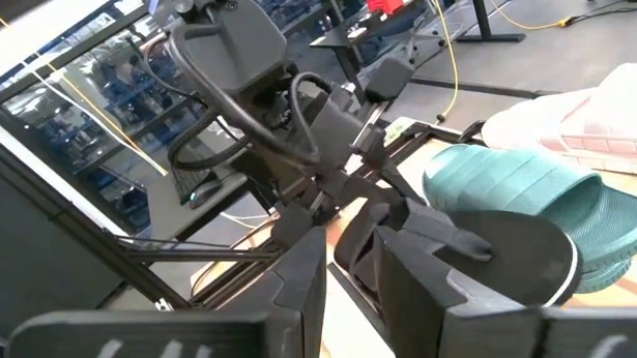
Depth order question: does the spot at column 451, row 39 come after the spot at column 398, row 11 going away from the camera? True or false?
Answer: True.
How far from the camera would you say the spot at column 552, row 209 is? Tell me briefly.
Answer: Estimated at 1.0 feet.
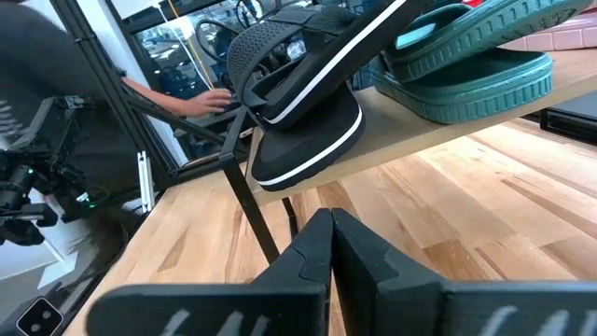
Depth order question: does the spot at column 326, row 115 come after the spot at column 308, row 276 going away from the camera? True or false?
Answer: True.
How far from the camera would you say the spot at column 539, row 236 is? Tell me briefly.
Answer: Estimated at 1.0 feet.
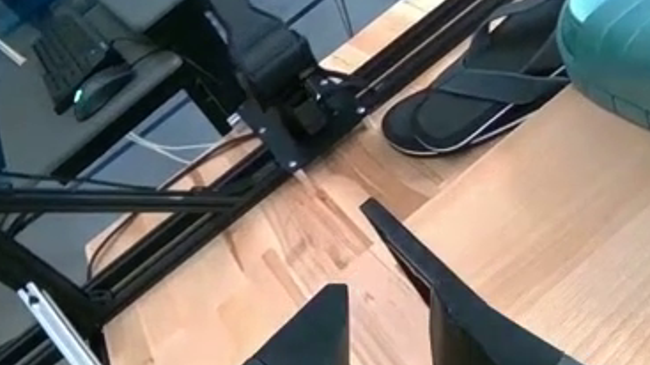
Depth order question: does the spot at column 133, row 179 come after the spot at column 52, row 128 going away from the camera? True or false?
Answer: True.
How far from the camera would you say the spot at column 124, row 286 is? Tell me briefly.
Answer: Estimated at 2.4 feet.
